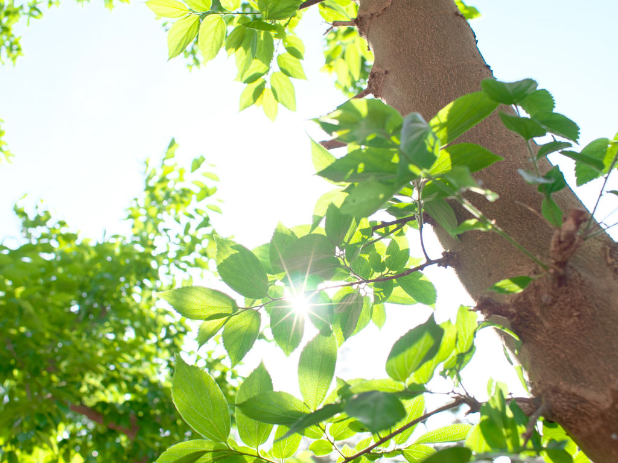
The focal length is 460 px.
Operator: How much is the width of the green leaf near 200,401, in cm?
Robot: About 3.7 centimeters.
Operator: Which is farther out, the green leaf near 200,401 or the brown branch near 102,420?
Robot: The brown branch.
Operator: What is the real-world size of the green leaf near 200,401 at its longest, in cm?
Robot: About 7.8 centimeters.
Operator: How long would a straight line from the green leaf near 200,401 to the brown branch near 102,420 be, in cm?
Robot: About 156.1 centimeters.
